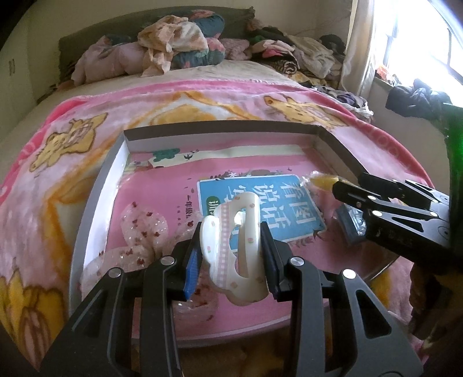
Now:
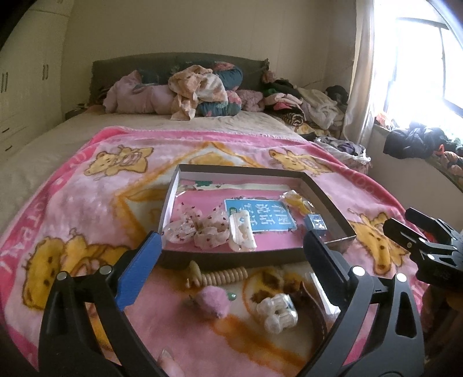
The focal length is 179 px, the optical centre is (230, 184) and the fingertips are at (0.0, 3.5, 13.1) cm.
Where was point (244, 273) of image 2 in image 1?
[240, 357]
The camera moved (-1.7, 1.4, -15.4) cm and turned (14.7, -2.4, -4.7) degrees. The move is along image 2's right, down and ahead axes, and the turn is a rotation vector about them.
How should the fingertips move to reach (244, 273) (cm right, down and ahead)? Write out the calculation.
In image 1: (240, 357)
Lens distortion: too large to triangulate
Depth by eye ≈ 19.7 cm
Right of the camera ≈ 1.7 cm
Down from the camera ≈ 10.8 cm
Offset = (right, down, depth) - fingertips = (1.7, 10.8, 19.7) - (0.0, 3.5, 13.1) = (1.7, 7.3, 6.6) cm
Between the fingers? no
